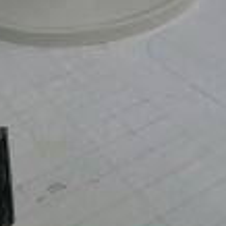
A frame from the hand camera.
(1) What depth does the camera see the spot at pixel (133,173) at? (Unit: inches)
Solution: Roughly 9.1 in from the viewpoint.
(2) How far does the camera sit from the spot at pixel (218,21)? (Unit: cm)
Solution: About 35.1 cm from the camera.
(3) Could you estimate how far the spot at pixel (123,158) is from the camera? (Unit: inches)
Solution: 9.5 in.
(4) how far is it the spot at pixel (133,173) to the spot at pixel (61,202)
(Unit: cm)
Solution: Roughly 4.0 cm in a straight line.
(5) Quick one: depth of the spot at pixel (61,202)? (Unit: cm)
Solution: It's 22.0 cm away.
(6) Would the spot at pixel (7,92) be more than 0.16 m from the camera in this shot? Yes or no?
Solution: Yes.
